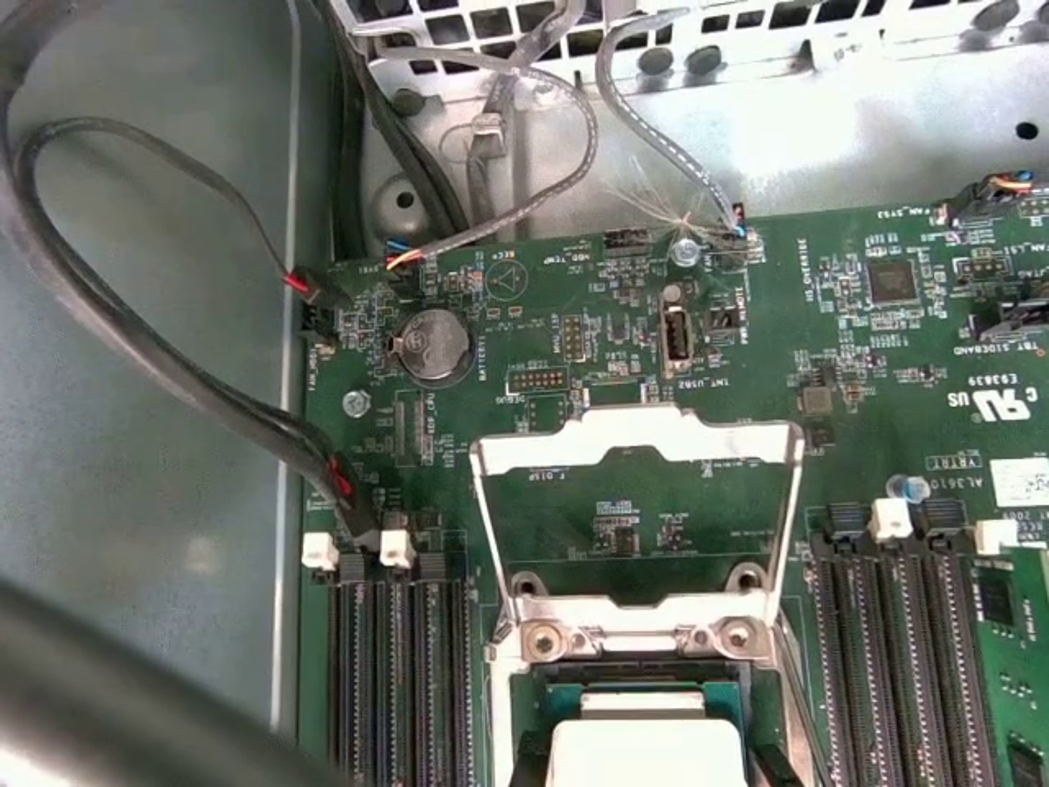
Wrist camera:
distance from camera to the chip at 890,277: 17 cm.
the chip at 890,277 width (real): 1 cm.
